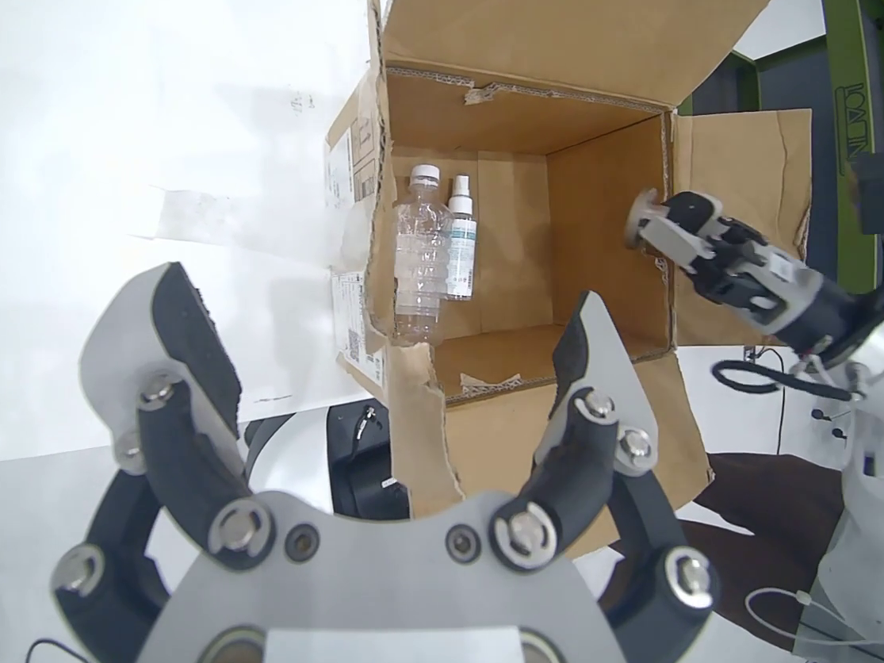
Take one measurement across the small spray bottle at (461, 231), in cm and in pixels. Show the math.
Real size ≈ 13.8 cm
Edges: (460, 300), (463, 175)
Size in the image = √((463 − 460)² + (300 − 175)²) = 125 px
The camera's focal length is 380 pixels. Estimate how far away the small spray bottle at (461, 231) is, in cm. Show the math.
Distance from the camera = focal length × real size ÷ size in the image = 380 × 13.8 ÷ 125 = 42.0 cm
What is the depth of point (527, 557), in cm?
5.4
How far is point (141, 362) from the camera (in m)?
0.082
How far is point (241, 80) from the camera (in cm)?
35.8
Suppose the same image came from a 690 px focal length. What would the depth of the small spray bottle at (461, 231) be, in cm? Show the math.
Distance from the camera = focal length × real size ÷ size in the image = 690 × 13.8 ÷ 125 = 76.2 cm
